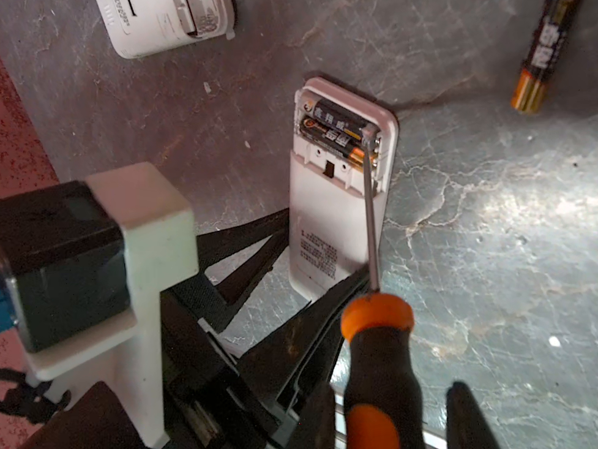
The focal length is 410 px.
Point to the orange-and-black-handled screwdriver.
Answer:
[377, 324]

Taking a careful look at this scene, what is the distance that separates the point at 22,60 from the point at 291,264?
1.525 feet

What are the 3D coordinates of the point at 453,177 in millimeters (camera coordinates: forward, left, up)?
(161, -64, 18)

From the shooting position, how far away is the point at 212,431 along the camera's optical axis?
0.572ft

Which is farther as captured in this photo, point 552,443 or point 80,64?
point 80,64

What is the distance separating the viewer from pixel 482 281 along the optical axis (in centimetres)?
17.3

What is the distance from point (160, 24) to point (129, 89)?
4.96 inches

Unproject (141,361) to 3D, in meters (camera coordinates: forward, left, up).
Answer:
(0.160, 0.050, -0.042)

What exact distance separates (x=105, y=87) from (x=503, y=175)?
36.2cm

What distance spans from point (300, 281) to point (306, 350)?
0.077m

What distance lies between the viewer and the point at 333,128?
18.5cm

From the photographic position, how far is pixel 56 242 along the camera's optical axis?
0.118 m

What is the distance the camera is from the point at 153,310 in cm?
14.6

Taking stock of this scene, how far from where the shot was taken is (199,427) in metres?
0.176

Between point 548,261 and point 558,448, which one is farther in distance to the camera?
point 558,448

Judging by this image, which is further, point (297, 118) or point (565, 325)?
point (297, 118)

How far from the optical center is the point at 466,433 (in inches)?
2.69

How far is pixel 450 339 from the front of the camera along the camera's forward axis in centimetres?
20.3
